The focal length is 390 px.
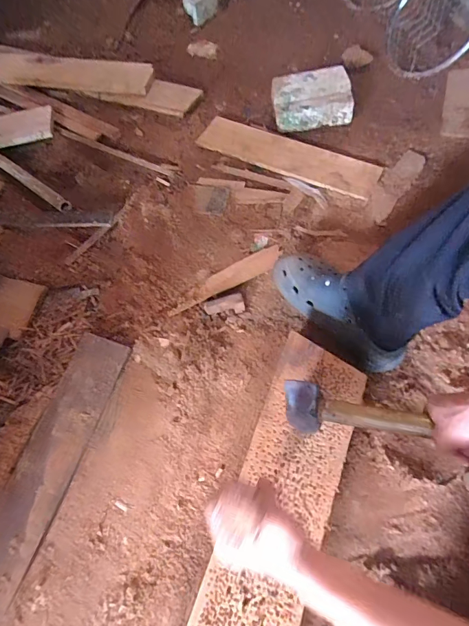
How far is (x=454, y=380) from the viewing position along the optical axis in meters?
0.653

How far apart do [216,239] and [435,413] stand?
1.676 ft

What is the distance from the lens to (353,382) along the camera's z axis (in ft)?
1.840

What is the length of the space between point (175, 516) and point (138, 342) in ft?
0.919

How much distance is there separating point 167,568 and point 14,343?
462mm

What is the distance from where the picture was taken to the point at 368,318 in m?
0.599

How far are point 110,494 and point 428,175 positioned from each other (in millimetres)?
863

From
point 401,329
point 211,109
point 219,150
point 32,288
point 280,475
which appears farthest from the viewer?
point 211,109

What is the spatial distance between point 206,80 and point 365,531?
114.6 cm

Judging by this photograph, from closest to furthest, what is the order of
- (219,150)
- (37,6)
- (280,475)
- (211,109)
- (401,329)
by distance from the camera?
1. (280,475)
2. (401,329)
3. (219,150)
4. (211,109)
5. (37,6)

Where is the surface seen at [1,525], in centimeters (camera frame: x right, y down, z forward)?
(-32.5, 29.7, 54.9)

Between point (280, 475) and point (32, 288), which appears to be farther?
point (32, 288)

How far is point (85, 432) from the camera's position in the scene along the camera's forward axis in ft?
1.997

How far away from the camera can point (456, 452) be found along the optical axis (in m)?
0.427

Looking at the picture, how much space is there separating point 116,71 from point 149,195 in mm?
381

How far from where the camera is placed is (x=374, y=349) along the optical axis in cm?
62.5

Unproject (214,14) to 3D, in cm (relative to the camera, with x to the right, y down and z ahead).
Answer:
(-6.3, -93.2, 122.6)

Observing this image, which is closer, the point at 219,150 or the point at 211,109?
the point at 219,150

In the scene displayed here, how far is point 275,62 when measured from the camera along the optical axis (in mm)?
1277

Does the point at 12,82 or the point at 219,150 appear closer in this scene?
the point at 219,150

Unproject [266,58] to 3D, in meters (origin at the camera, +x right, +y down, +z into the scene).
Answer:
(0.105, -0.833, 1.286)

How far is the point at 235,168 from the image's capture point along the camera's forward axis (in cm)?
86.8

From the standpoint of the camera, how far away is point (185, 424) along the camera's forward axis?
62.5cm
